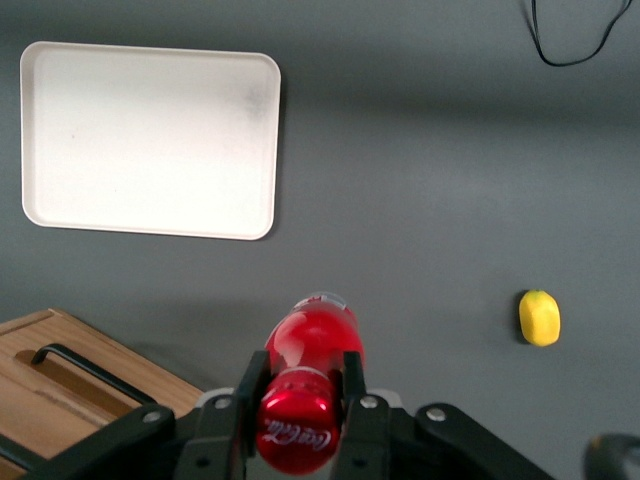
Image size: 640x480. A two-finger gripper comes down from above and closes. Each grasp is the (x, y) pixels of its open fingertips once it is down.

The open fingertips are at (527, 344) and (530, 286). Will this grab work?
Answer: Yes

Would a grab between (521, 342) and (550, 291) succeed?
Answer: Yes

